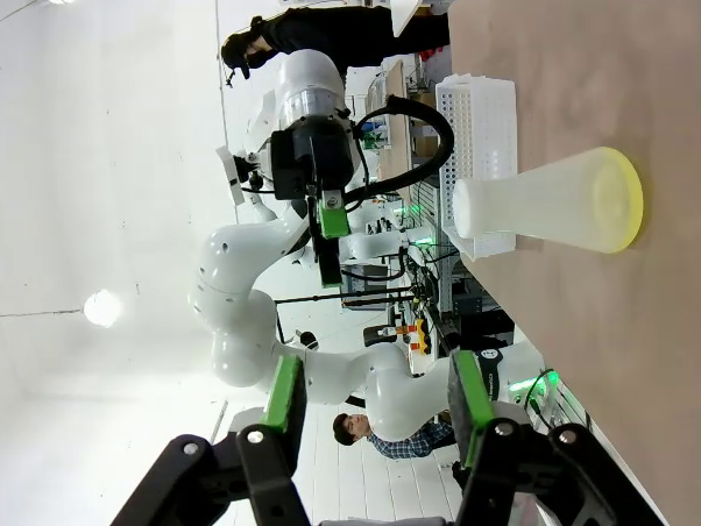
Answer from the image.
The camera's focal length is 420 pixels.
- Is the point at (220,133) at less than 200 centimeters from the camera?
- No.
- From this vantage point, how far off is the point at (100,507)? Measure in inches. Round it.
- Approx. 102 inches.
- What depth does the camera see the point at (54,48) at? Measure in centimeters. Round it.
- Approx. 328 centimeters.
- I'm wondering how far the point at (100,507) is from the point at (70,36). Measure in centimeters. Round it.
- Approx. 453 centimeters.
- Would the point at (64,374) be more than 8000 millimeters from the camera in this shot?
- No.
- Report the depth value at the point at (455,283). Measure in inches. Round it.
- Approx. 82 inches.
